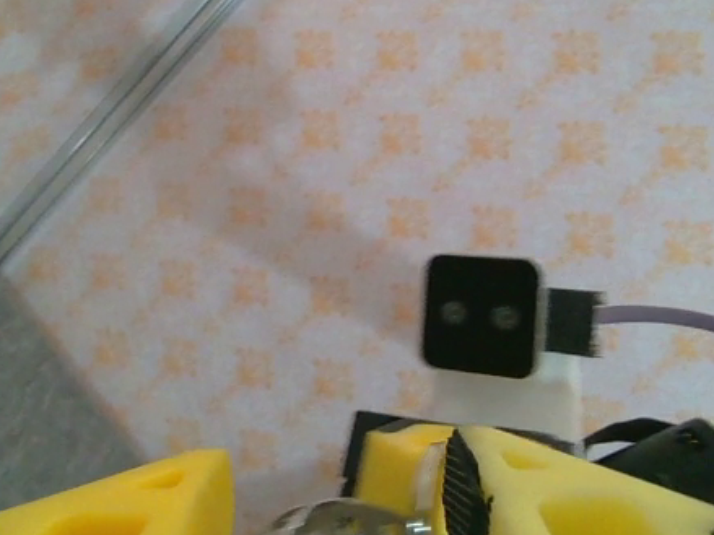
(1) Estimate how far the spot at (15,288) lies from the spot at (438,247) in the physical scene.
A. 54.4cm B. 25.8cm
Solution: A
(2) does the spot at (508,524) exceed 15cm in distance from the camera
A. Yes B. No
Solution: B
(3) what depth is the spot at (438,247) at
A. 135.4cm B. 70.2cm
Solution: B
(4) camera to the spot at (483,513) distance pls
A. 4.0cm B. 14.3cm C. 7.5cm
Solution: C
